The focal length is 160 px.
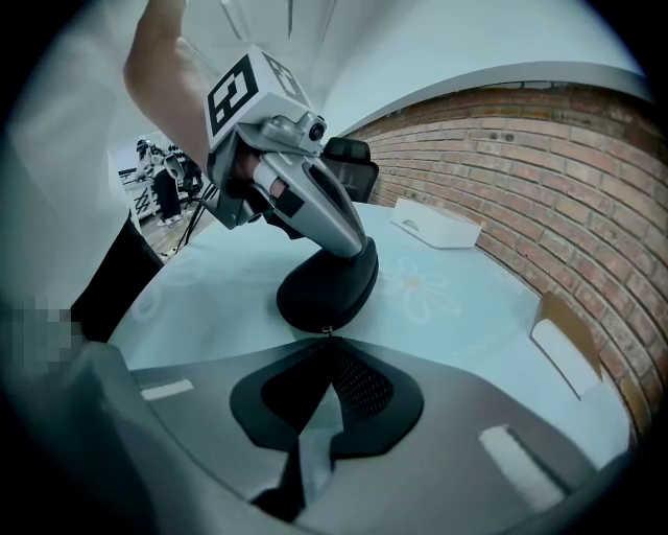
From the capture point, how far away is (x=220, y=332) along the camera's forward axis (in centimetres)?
11.2

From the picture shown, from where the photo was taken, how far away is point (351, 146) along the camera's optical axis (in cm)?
102.8

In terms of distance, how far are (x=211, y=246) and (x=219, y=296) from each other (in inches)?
5.04

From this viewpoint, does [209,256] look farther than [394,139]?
No

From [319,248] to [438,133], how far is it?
924 millimetres

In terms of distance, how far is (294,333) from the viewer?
0.128 m

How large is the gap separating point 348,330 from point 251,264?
152mm

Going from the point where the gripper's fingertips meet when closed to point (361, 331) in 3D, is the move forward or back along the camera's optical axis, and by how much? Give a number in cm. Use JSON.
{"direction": "forward", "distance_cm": 3.3}

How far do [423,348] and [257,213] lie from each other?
203 millimetres

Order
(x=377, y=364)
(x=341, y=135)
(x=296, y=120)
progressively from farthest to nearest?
(x=341, y=135) > (x=296, y=120) > (x=377, y=364)

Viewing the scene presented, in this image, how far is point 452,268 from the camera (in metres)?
0.285

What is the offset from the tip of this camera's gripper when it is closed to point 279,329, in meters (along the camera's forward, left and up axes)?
(0.022, 0.042, -0.006)

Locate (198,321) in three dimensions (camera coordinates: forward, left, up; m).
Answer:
(0.114, 0.127, -0.054)

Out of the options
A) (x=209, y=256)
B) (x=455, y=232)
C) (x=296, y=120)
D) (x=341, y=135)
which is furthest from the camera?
(x=341, y=135)

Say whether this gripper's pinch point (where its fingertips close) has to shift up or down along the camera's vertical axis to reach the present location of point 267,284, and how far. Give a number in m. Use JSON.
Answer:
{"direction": "up", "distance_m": 0.028}

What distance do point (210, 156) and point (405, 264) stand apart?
29.4 cm

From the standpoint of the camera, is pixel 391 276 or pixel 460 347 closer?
pixel 460 347

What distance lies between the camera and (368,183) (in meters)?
1.130

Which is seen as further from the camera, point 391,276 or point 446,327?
point 391,276

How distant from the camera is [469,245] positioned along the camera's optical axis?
1.375 ft

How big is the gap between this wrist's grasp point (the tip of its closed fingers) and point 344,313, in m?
0.022

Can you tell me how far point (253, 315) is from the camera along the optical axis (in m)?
0.136

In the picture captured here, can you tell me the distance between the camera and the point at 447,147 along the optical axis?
56.8 centimetres

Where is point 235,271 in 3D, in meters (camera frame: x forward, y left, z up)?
(0.182, 0.128, -0.010)

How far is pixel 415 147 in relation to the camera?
775mm

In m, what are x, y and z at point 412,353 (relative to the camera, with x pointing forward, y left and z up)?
(0.123, -0.070, -0.082)

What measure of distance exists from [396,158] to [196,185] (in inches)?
150.45
